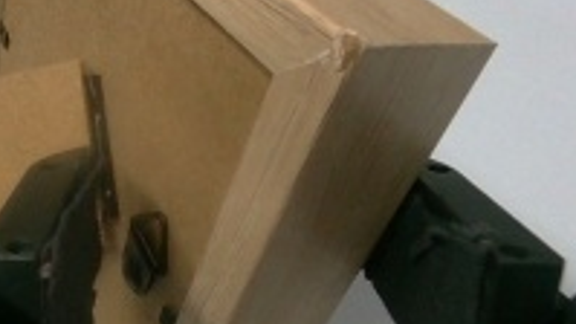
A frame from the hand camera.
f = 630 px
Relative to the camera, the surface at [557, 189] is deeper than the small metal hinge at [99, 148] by 9.3 centimetres.
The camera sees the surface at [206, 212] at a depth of 8.0 centimetres.
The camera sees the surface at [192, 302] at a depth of 7.8 centimetres.
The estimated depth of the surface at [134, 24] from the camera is 8.9 centimetres.
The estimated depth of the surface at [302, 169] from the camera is 6.5 centimetres.
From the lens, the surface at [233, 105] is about 7.5 centimetres away.
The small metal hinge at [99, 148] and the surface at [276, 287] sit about 3.9 centimetres from each other.
